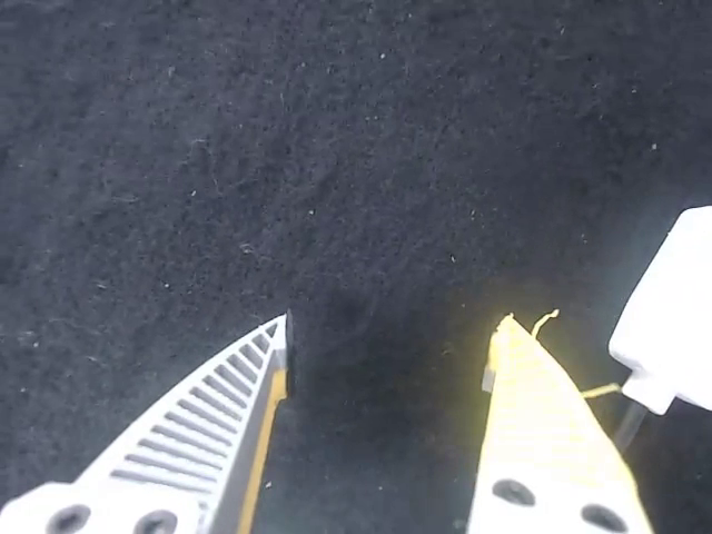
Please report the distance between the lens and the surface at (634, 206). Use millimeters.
145
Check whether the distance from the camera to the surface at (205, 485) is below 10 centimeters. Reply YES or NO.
YES
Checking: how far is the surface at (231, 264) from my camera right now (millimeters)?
137
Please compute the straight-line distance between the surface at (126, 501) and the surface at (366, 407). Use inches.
3.1
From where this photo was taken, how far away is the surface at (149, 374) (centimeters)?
13.6
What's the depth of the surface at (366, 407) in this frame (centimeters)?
14.0
